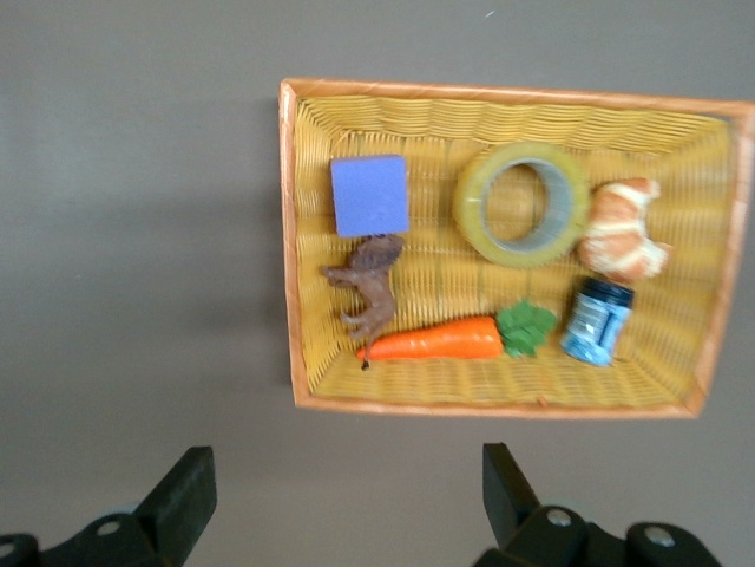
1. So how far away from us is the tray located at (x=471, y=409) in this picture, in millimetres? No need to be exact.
That's 413 millimeters.
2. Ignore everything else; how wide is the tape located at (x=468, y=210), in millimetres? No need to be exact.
Roughly 117 millimeters.
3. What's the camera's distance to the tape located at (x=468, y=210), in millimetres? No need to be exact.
392 millimeters or so.
